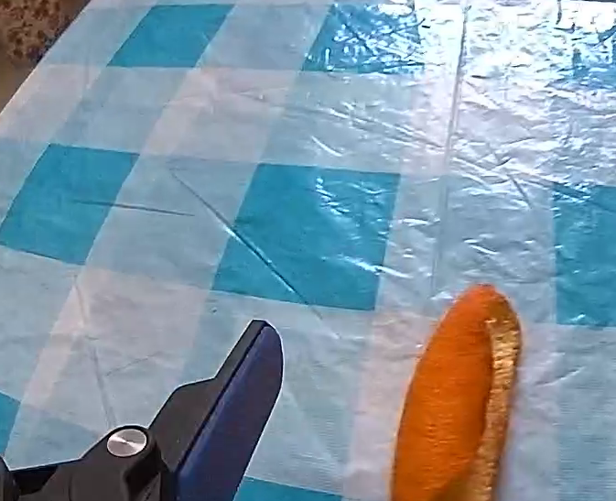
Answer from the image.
Given 50 centimetres, is the bench @ [112, 173] nearer the camera than that? (yes/no)
yes
Tell me the distance from the viewpoint to the orange peel @ [457, 425].
about 12.6 centimetres
depth from camera for the spot at [333, 244]
about 18.7 centimetres
Tell me whether the spot at [207, 211] is closer to the camera than the spot at [557, 219]. (yes/no)
no
Is it more than 20 centimetres from the camera to the spot at [75, 38]? (yes/no)
yes
I'd like the distance from the camera to the spot at [460, 398].
about 13.0 centimetres
Give me the depth of the spot at [567, 409].
about 13.8 centimetres
